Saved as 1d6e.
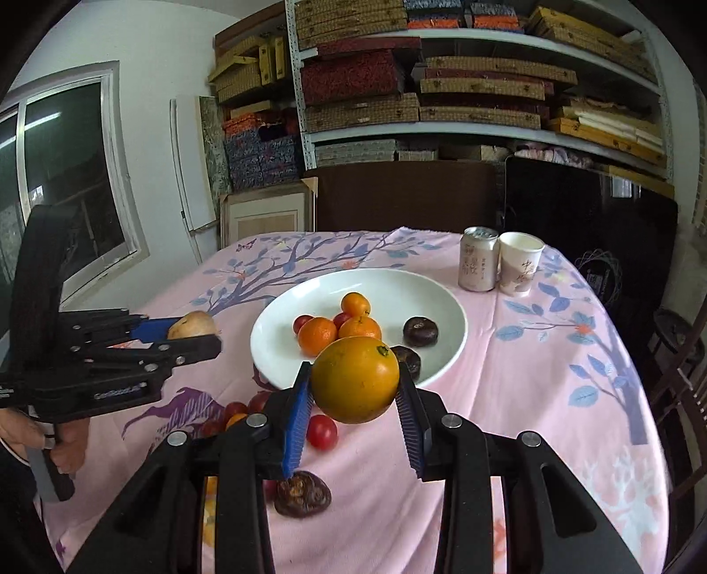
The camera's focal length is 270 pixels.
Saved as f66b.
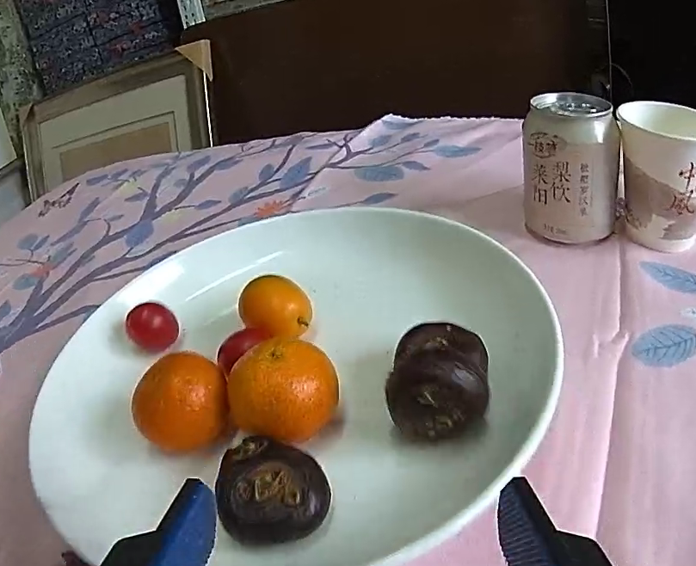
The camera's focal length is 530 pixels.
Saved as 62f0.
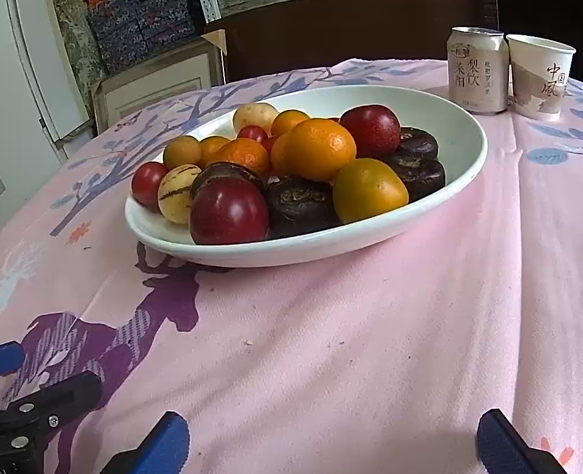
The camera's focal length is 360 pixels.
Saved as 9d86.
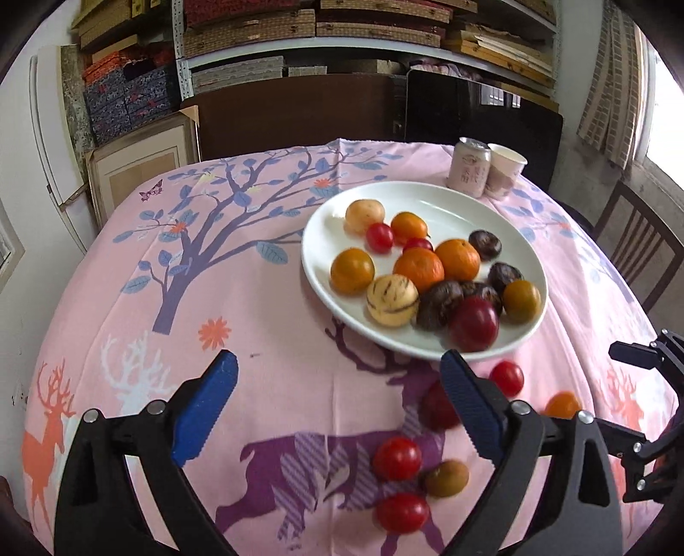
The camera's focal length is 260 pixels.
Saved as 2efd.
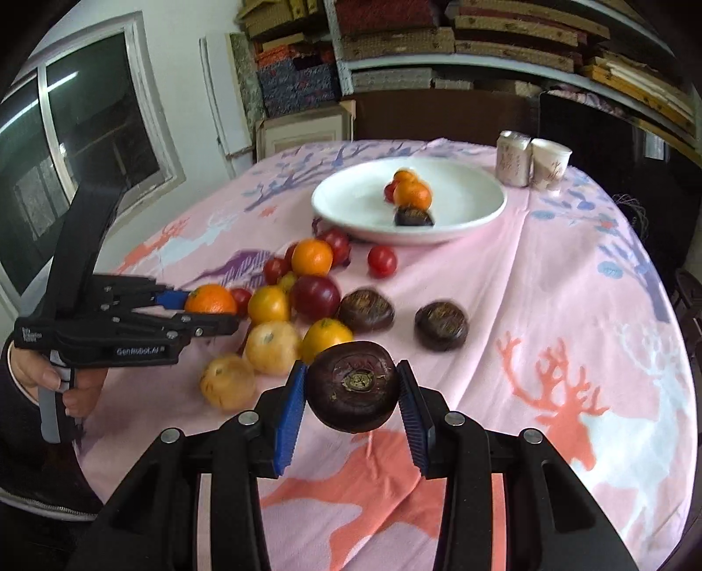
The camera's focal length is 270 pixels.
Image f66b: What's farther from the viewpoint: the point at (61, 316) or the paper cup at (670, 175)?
the point at (61, 316)
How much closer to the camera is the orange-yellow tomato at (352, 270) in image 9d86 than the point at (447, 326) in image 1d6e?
9.3 cm
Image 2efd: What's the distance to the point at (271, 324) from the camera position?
approximately 19.3 cm
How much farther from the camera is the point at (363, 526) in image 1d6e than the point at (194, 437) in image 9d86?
8.4 cm
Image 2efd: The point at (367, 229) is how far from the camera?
approximately 25.3 cm
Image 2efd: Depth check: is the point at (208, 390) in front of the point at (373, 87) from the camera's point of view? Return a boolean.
true
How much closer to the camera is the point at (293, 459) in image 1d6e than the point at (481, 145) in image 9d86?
26.4 cm
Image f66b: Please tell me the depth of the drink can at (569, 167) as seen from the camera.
approximately 29.6 cm
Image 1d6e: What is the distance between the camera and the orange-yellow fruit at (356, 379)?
approximately 9.9 cm
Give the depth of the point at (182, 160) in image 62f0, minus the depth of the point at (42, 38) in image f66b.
-103.2 cm
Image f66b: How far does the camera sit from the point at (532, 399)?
approximately 19.2 cm
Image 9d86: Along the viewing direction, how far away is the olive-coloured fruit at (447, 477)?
approximately 11.6 cm
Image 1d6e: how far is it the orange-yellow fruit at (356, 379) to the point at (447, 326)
approximately 23.7 cm
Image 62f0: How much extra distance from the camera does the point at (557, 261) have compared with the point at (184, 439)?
approximately 4.6 cm
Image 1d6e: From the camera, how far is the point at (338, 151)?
approximately 116.7 cm
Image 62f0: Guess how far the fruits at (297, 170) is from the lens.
approximately 19.1 cm
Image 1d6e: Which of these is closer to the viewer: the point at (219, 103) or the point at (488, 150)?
the point at (488, 150)
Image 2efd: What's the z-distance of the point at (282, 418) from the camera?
approximately 7.5 cm
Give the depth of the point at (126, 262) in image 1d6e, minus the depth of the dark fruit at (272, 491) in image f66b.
83.4 cm
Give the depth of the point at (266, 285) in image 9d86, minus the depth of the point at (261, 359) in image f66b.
3.7 cm
